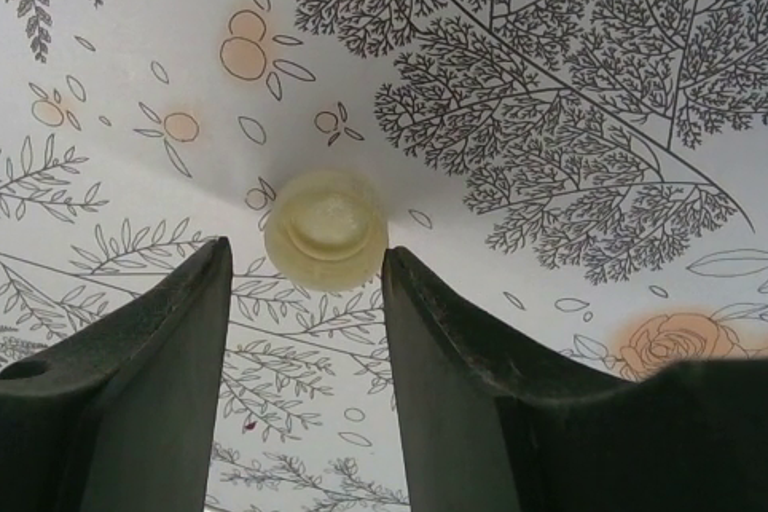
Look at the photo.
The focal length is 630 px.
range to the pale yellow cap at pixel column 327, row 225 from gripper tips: 1 cm
